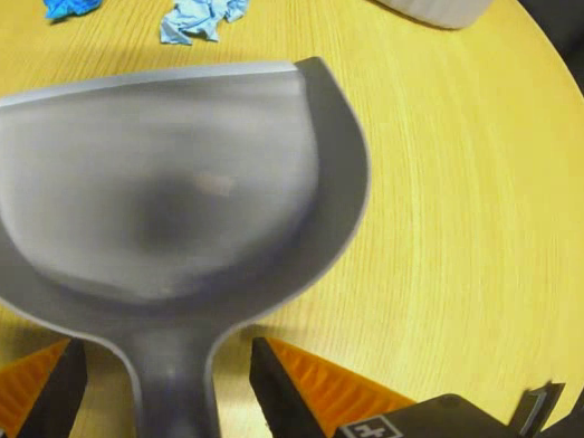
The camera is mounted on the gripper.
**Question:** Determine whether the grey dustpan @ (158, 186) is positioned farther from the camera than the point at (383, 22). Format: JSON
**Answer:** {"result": false}

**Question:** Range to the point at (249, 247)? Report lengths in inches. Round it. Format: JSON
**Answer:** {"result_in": 7}

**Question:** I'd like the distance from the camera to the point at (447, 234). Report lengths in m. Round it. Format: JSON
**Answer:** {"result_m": 0.23}

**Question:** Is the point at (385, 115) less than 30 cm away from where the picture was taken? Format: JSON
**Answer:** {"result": true}

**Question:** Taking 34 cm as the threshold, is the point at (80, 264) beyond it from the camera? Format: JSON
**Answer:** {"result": false}

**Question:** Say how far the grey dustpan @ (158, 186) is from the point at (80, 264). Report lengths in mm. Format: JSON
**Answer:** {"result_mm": 61}

